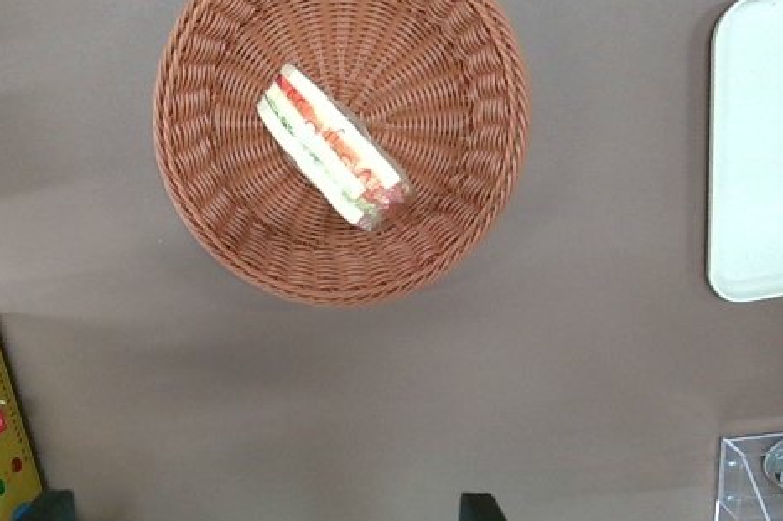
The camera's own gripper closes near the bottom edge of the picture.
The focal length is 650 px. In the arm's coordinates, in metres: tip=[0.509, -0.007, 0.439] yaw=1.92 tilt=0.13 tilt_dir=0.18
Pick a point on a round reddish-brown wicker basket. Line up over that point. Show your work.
Round reddish-brown wicker basket: at (220, 84)
Spot straight below the gripper: (314, 211)
Error right in the picture ≈ -0.077 m
Error up in the picture ≈ 0.108 m
Picture right, in the arm's axes = (cos(yaw), sin(yaw)) = (cos(1.92), sin(1.92)) = (-0.342, 0.940)
Picture up, in the arm's axes = (-sin(yaw), cos(yaw)) = (-0.940, -0.342)
Move = error right * picture right + error up * picture up = -0.077 * (-0.342, 0.940) + 0.108 * (-0.940, -0.342) = (-0.075, -0.109) m
Goal = tip + move = (0.509, -0.007) + (-0.075, -0.109) = (0.434, -0.116) m
Distance to move = sqrt((-0.075)^2 + (-0.109)^2) = 0.132 m
Lined up before moving (within 0.02 m)? 0.132 >= 0.02, so no
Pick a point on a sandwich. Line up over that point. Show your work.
Sandwich: at (332, 153)
Spot straight below the gripper: (314, 211)
Error right in the picture ≈ 0.016 m
Error up in the picture ≈ 0.058 m
Picture right, in the arm's axes = (cos(yaw), sin(yaw)) = (cos(1.92), sin(1.92)) = (-0.342, 0.940)
Picture up, in the arm's axes = (-sin(yaw), cos(yaw)) = (-0.940, -0.342)
Move = error right * picture right + error up * picture up = 0.016 * (-0.342, 0.940) + 0.058 * (-0.940, -0.342) = (-0.060, -0.005) m
Goal = tip + move = (0.509, -0.007) + (-0.060, -0.005) = (0.449, -0.012) m
Distance to move = sqrt((-0.060)^2 + (-0.005)^2) = 0.060 m
Lined up before moving (within 0.02 m)? 0.060 >= 0.02, so no
